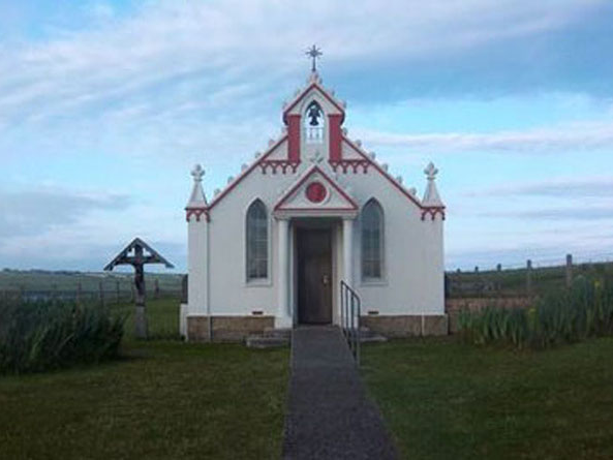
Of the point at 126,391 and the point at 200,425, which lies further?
the point at 126,391

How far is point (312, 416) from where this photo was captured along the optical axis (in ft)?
40.0

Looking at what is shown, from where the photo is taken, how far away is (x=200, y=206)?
2462cm

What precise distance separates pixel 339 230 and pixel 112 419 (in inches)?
511

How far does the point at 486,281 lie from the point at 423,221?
902 cm

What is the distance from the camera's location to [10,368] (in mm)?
17191

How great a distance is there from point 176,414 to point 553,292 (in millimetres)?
10244

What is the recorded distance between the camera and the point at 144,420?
12.2m

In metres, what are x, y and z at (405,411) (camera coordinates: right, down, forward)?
(1.25, 2.30, 12.41)

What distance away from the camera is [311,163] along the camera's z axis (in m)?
24.4

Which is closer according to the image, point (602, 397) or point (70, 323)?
point (602, 397)

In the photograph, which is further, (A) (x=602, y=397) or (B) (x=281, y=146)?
(B) (x=281, y=146)

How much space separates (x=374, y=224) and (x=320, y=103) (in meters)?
3.36

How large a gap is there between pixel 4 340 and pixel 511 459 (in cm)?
1059

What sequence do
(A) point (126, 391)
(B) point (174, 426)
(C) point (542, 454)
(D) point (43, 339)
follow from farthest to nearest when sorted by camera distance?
(D) point (43, 339)
(A) point (126, 391)
(B) point (174, 426)
(C) point (542, 454)

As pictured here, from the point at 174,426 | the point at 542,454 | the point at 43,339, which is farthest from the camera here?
the point at 43,339

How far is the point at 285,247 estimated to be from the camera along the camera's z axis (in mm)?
23815

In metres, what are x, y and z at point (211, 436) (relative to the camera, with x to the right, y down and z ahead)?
(-1.07, 2.33, 11.11)

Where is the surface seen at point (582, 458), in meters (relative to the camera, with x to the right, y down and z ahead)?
(2.62, 2.17, 9.33)

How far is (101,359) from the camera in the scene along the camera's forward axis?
753 inches

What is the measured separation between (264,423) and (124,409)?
7.32 ft

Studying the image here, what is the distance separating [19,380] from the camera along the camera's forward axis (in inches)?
639

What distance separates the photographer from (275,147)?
24784 millimetres
